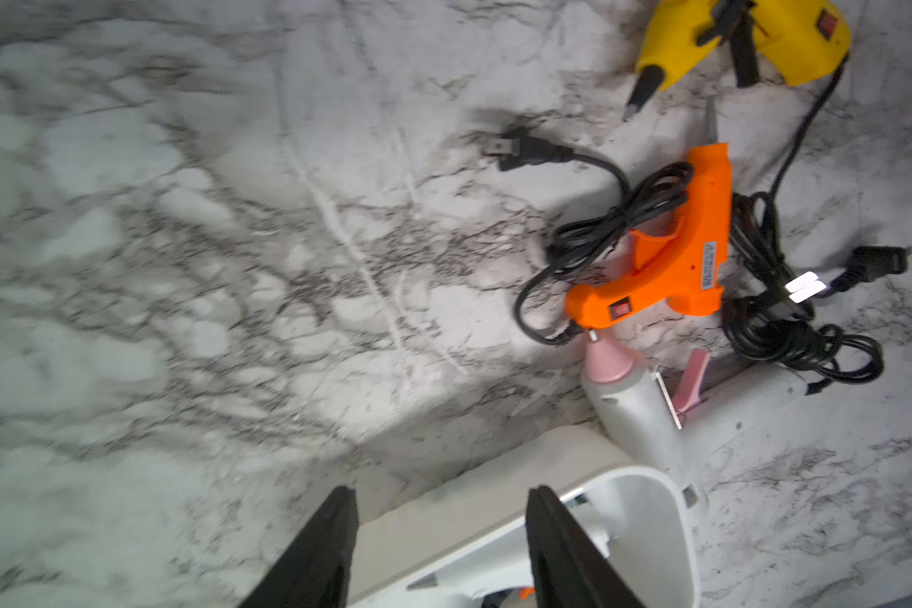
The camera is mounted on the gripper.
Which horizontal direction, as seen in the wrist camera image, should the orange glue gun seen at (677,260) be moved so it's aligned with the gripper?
left
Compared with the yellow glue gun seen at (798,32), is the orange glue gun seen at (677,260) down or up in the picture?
down
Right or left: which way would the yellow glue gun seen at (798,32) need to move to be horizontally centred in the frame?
left
